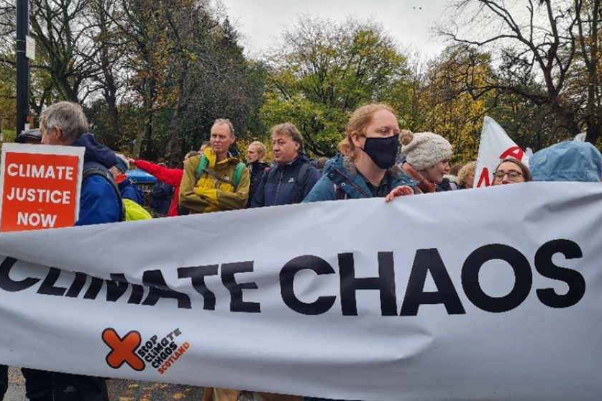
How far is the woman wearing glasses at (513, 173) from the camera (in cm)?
300.6
